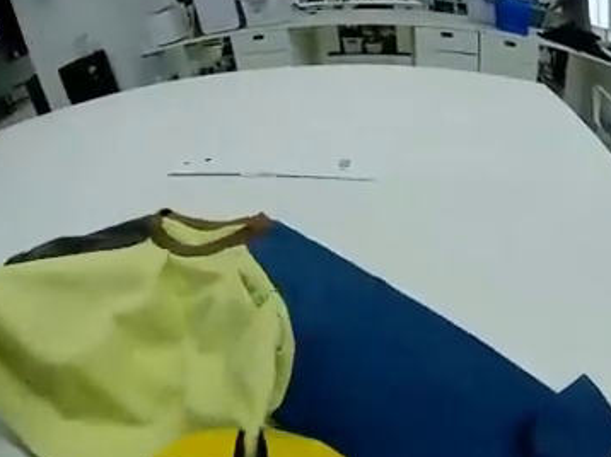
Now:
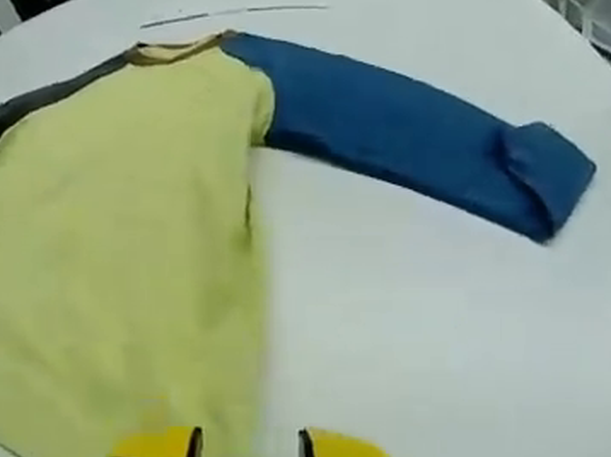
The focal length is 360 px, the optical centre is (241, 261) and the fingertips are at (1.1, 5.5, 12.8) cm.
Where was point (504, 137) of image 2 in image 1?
[536, 419]
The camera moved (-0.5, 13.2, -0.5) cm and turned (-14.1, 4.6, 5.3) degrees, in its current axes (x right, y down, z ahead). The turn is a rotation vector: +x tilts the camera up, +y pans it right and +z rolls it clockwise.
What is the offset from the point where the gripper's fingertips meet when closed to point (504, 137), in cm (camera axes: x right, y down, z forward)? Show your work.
Same point in image 1: (536, 419)
Lens distortion: too large to triangulate
Estimated depth ≈ 19.8 cm
Right of the camera ≈ 19.0 cm
Down from the camera ≈ -9.0 cm
Offset = (right, down, depth) - fingertips = (19.0, -9.0, 19.8) - (1.1, 5.5, 12.8) = (17.9, -14.5, 7.0) cm
Between the fingers? no
